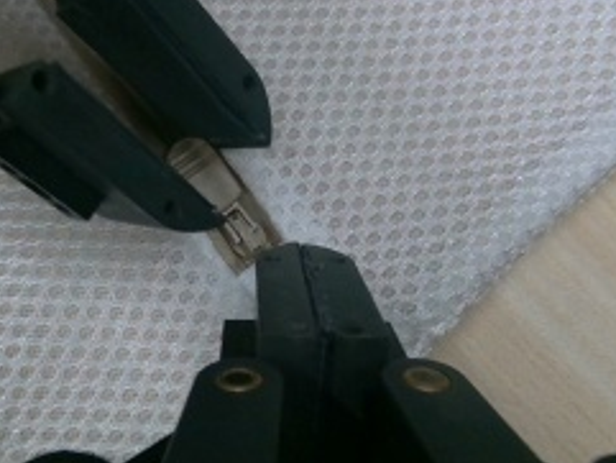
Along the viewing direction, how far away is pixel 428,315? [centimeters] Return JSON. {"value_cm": 10.5}
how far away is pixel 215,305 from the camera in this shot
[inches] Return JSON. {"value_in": 4.0}
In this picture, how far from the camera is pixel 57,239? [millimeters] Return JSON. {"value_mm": 103}
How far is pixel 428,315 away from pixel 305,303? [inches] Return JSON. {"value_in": 1.6}
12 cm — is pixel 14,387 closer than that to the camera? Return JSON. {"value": true}
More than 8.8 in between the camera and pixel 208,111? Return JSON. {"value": false}
